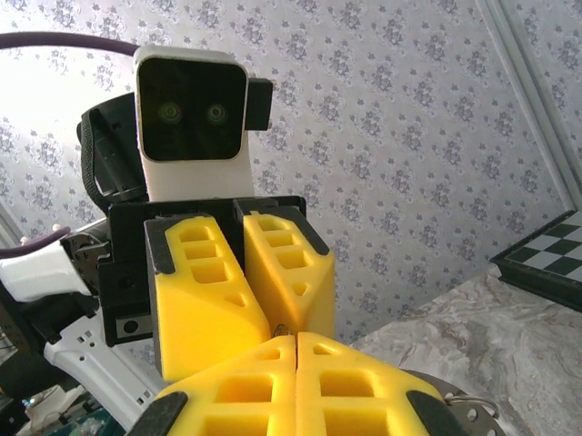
### Camera distance of the point at (x=157, y=89)? Answer in cm. Digits only.
14.1

### Camera distance of the point at (x=498, y=362)? Answer in cm. Digits only.
47.4

### Camera distance of the point at (x=230, y=293)? Answer in cm. Digits only.
10.2

### Camera distance of the point at (x=491, y=183)? Answer in cm. Digits only.
71.9

### Camera distance of the point at (x=267, y=41)? Answer in cm. Digits only.
66.6

### Camera distance of the point at (x=237, y=157)? Answer in cm. Digits only.
16.8

### Let me know the depth of the point at (x=523, y=349). Answer in cm. Digits only.
47.4

### How far is it from the point at (x=491, y=183) over to the point at (x=523, y=349)? Answer in cm. Digits only.
36.1

